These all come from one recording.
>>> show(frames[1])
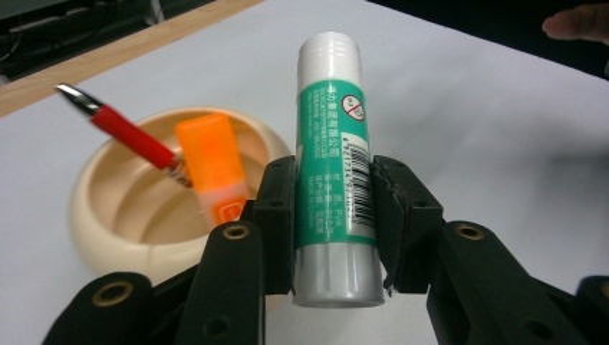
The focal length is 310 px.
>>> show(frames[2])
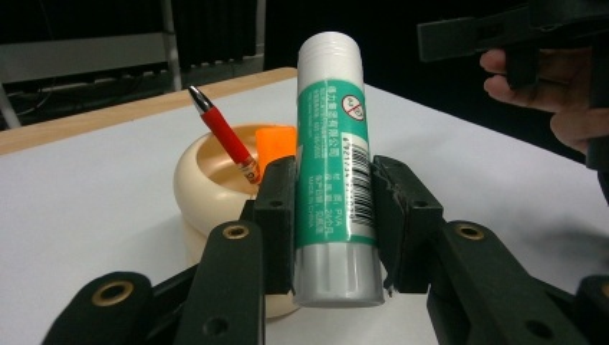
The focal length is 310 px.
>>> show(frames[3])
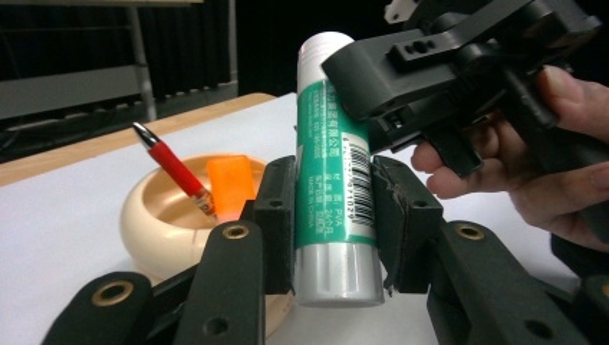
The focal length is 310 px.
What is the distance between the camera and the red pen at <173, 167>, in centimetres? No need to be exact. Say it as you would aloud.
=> Nineteen centimetres.
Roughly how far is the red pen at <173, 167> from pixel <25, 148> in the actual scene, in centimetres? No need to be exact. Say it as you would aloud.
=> One hundred ninety-two centimetres.
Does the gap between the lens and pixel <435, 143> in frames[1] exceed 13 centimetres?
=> Yes.
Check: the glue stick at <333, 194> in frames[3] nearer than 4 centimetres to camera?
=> No.
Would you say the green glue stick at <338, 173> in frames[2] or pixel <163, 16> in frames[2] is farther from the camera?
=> Pixel <163, 16> in frames[2].
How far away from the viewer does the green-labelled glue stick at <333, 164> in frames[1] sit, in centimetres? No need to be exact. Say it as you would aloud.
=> Eight centimetres.
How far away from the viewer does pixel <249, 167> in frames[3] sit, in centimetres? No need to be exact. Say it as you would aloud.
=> Twenty-one centimetres.
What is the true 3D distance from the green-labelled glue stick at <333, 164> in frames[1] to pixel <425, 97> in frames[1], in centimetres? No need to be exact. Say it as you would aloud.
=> Thirty centimetres.
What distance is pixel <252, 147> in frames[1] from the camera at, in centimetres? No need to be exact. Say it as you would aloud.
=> Seventeen centimetres.
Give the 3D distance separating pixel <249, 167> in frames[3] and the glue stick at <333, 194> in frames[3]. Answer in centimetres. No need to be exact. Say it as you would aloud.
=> Thirteen centimetres.
